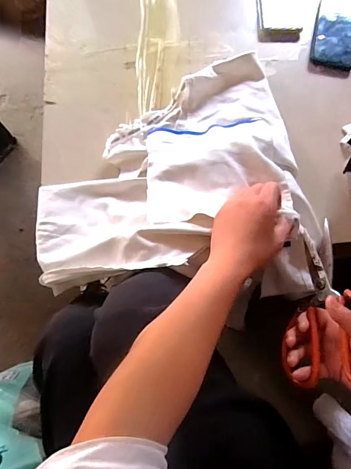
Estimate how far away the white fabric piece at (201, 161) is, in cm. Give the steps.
Opposite edges: (35, 226), (329, 228)
Physical span ≈ 41.7 cm
Span in the image = √((329 - 35)² + (228 - 226)²) = 294 px
Focal length ≈ 350 px
Distance from the camera = focal length × physical span / span in the image = 350 × 41.7 / 294 = 49.6 cm
